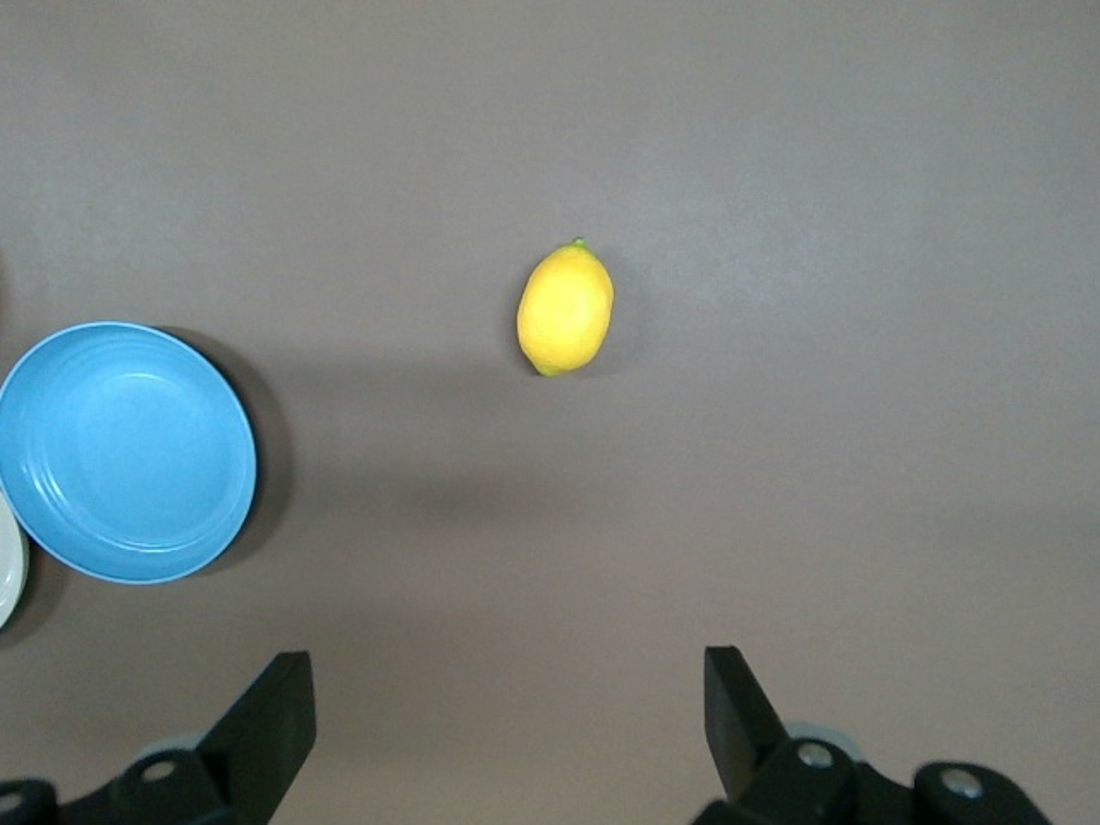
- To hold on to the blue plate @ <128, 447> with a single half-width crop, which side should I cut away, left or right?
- right
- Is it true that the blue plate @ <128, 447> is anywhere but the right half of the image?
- yes
